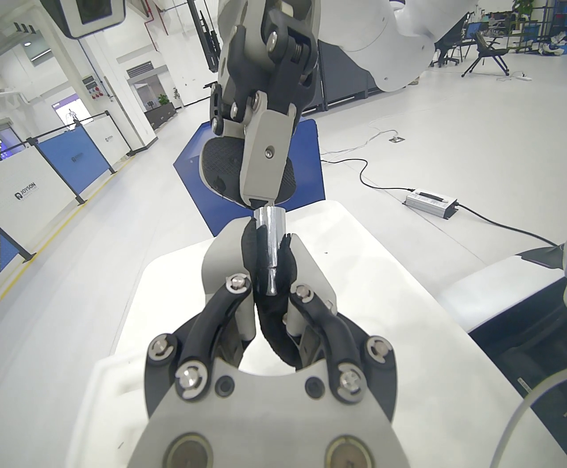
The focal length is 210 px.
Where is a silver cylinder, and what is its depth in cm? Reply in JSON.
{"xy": [270, 218], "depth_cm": 11.7}
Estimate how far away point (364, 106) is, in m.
3.49
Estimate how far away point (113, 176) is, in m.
4.44
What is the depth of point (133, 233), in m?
2.17
